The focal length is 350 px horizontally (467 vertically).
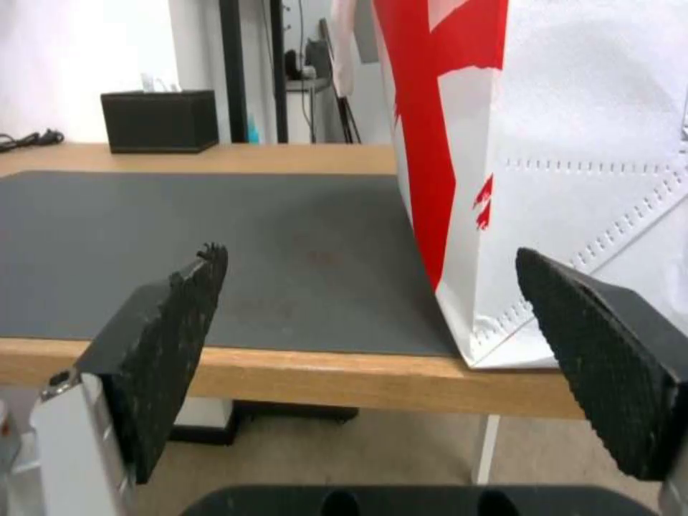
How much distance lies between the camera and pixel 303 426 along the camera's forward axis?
1.237 metres

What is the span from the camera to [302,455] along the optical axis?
1141 millimetres

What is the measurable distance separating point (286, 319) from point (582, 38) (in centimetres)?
24.3

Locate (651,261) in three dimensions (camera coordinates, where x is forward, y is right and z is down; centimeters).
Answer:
(21.5, 18.7, 0.2)

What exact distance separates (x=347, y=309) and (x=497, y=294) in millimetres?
124

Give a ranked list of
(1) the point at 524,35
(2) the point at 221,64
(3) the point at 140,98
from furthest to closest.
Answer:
1. (2) the point at 221,64
2. (3) the point at 140,98
3. (1) the point at 524,35

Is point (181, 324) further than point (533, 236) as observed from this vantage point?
No

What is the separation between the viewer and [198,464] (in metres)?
1.123

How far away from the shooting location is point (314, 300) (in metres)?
0.315

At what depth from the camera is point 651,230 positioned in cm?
21.1

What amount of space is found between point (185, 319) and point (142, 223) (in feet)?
1.331

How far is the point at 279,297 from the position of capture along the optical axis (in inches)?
12.45

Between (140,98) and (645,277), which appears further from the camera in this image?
(140,98)

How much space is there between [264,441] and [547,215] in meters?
1.156

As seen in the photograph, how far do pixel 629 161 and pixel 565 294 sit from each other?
151 millimetres

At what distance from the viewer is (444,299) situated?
259mm

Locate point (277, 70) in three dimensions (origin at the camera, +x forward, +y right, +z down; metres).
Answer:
(1.484, -0.293, -0.594)

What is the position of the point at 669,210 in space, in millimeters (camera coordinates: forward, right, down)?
(207, 191, -21)

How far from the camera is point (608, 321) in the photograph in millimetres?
87

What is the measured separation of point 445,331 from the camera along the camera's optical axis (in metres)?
0.287

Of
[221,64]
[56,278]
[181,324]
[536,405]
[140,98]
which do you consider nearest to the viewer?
[181,324]

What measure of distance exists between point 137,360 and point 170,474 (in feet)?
4.064
